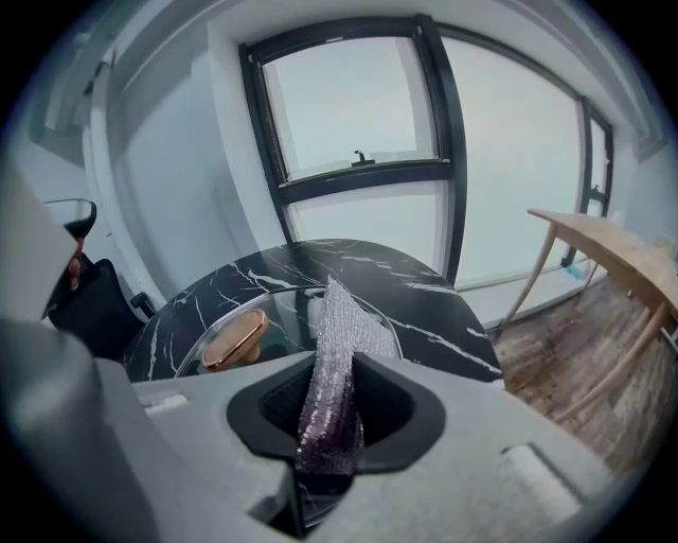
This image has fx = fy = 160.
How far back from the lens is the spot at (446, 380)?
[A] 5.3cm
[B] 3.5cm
A

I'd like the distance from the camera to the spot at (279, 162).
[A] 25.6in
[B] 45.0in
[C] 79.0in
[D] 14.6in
A

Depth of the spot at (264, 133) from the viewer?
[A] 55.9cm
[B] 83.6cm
A

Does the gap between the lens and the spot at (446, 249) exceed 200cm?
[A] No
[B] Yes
A

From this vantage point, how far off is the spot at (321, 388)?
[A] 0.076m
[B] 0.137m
A

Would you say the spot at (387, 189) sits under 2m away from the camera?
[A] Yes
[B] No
A

